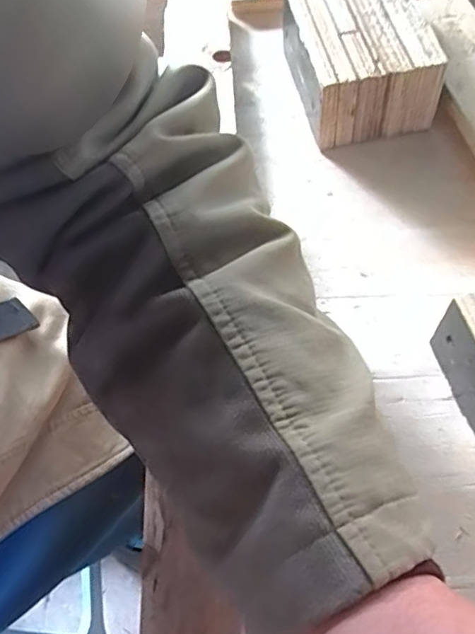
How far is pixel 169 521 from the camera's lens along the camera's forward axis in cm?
28.2

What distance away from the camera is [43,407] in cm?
39.9

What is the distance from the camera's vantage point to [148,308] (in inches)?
9.08

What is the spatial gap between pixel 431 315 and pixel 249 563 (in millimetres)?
235

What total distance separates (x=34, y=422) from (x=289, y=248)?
0.795 ft

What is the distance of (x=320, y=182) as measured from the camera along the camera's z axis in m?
0.420

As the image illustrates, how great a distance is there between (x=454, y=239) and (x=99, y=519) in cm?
33.4

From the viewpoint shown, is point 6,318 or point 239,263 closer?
point 239,263

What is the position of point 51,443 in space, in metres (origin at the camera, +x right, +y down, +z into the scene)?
(-0.133, 0.090, 0.401)

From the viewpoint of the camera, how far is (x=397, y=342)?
359 millimetres

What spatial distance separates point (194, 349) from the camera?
0.213m

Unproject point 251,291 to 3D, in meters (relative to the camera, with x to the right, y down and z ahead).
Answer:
(0.005, -0.010, 0.221)

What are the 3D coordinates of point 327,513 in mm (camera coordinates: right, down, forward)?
(28, 61, 173)

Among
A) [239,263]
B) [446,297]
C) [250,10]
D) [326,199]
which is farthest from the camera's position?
[250,10]

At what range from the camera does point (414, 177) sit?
41.9 centimetres

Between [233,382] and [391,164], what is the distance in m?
0.288

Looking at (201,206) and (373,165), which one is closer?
(201,206)

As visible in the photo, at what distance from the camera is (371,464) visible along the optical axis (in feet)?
0.621

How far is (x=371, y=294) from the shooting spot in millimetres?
380

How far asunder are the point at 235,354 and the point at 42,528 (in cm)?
30.2

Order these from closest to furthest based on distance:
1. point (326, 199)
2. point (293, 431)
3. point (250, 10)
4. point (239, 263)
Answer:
point (293, 431)
point (239, 263)
point (326, 199)
point (250, 10)

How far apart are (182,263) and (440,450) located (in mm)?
197

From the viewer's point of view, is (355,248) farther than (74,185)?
Yes
